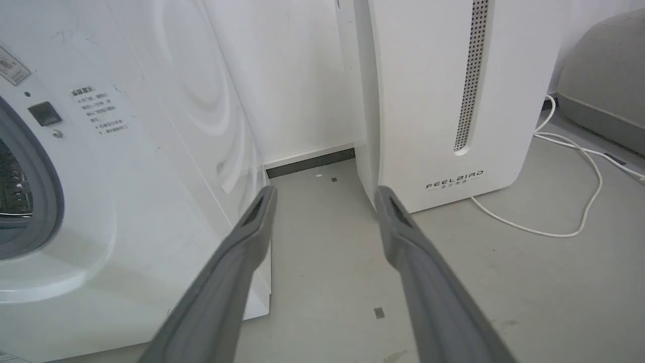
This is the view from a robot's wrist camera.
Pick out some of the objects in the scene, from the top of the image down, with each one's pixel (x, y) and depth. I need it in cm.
white air purifier: [447, 97], 45.3 cm
white washing machine: [129, 153], 26.0 cm

